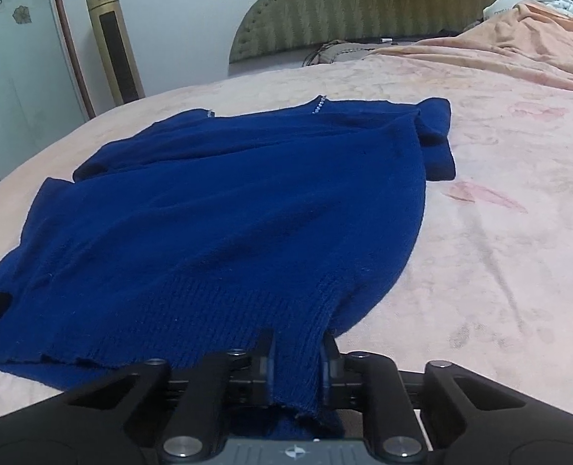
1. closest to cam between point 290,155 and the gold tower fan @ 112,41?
point 290,155
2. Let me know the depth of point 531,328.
~0.141 m
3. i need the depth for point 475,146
~0.304 m
